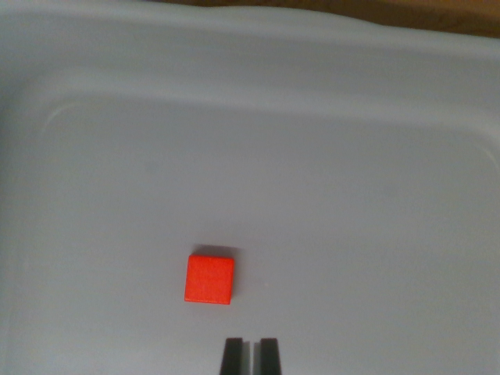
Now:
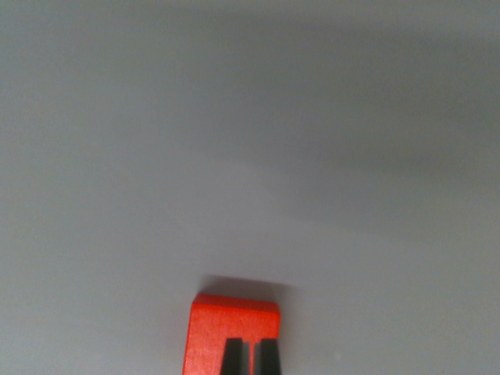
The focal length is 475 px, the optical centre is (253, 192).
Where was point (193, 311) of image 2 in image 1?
[189, 260]
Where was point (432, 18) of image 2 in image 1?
[306, 108]
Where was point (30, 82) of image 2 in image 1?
[100, 147]
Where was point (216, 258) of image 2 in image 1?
[200, 236]
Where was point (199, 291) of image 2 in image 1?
[192, 252]
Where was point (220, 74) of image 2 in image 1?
[199, 140]
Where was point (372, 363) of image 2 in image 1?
[284, 287]
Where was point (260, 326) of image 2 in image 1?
[224, 267]
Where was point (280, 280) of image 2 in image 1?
[234, 246]
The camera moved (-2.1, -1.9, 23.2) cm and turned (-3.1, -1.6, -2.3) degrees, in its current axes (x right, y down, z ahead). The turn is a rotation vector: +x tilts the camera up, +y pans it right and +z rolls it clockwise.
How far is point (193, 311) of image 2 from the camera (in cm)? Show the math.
Match in image 1: (189, 260)
Lens distortion: small
Corrected for the turn = (189, 260) rotated by (3.1, 1.6, 2.3) degrees = (201, 231)
Parallax in y = 231 − 311 = -80 px
Pixels from centre = 231 − 192 = 39 px
Depth = (focal length × move down − pixels from centre × move ahead) ÷ parallax = (475 × (-1.9) − 39 × 23.2) ÷ (-80) = (-902.5 − 904.8) ÷ (-80) = -1807.3 ÷ (-80) = 22.6 cm
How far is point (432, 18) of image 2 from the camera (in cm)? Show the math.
Match in image 1: (306, 108)
Lens distortion: small
Corrected for the turn = (306, 108) rotated by (3.1, 1.6, 2.3) degrees = (324, 83)
Parallax in x = 324 − 432 = -108 px
Pixels from centre = 324 − 253 = 71 px
Depth = (focal length × move right − pixels from centre × move ahead) ÷ parallax = (475 × (-2.1) − 71 × 23.2) ÷ (-108) = (-997.5 − 1647.2) ÷ (-108) = -2644.7 ÷ (-108) = 24.5 cm
